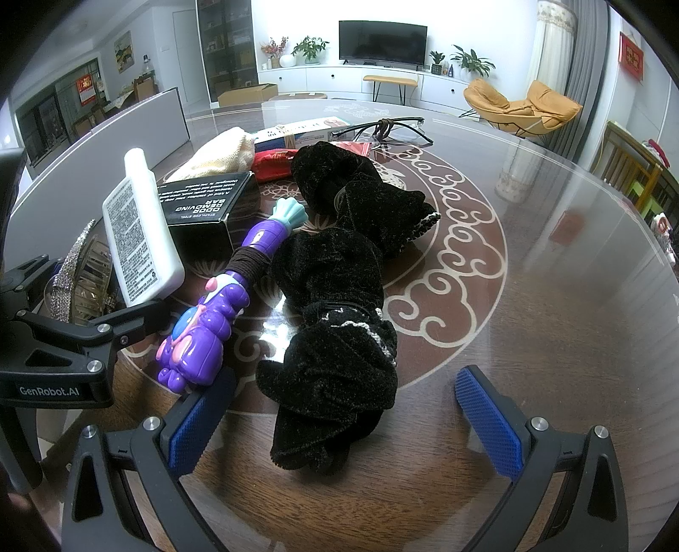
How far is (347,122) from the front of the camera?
9.84 inches

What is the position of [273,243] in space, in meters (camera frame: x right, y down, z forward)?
(-0.037, -0.025, 0.134)

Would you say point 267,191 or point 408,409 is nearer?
point 408,409

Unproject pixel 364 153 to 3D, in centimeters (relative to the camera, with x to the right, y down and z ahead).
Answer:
(1.8, -11.5, 19.8)

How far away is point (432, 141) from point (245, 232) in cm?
25.4

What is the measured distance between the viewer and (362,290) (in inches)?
4.07

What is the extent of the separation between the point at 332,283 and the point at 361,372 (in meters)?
0.040

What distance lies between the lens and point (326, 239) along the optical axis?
0.112 metres

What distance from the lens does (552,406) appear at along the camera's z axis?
97 mm

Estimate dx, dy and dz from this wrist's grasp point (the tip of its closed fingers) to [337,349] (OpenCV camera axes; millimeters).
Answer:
(-3, -18, -48)

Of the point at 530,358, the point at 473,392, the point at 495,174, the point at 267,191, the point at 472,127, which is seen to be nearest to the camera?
the point at 473,392

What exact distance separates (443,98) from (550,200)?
2536 millimetres

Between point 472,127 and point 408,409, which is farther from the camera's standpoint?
point 472,127

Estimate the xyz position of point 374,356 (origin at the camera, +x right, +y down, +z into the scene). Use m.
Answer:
(0.010, 0.021, 0.083)

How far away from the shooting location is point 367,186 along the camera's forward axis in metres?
0.135

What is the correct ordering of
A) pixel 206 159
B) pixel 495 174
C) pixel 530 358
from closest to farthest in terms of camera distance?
1. pixel 530 358
2. pixel 206 159
3. pixel 495 174

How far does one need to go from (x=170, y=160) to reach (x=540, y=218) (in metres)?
0.456

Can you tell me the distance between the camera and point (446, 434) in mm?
97

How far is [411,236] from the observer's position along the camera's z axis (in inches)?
5.35

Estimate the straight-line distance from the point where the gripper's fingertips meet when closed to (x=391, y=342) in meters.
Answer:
0.044

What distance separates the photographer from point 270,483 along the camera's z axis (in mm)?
85

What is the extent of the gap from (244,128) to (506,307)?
39.9 centimetres

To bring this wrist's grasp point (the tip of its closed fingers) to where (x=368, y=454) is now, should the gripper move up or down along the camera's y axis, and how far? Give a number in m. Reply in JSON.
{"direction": "down", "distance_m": 0.032}

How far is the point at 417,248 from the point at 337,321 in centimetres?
9.4

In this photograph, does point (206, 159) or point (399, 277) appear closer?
point (399, 277)

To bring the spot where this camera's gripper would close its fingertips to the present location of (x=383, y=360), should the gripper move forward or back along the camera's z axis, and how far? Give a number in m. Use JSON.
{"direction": "back", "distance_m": 0.046}

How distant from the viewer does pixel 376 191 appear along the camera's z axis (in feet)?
0.431
